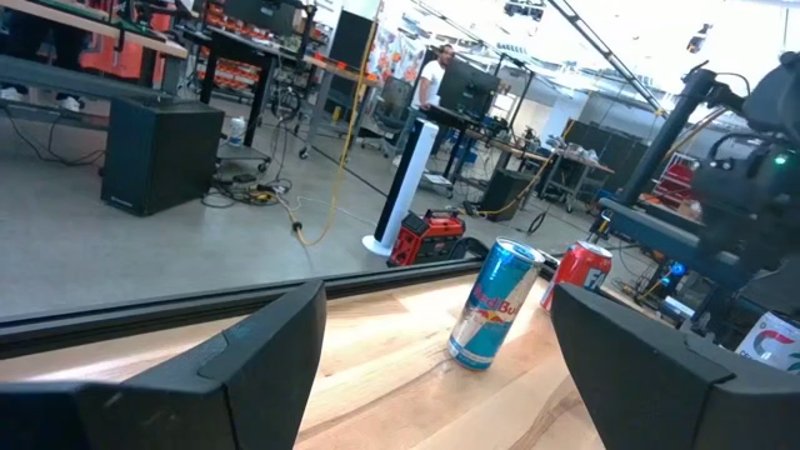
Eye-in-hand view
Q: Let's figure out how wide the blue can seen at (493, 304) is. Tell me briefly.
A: The blue can seen at (493, 304) has a width of 5.0 cm.
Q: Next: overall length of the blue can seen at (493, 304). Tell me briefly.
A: The span of the blue can seen at (493, 304) along its longest direction is 13.7 cm.
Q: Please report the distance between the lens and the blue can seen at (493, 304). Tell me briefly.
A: The z-distance from the camera to the blue can seen at (493, 304) is 39.2 cm.
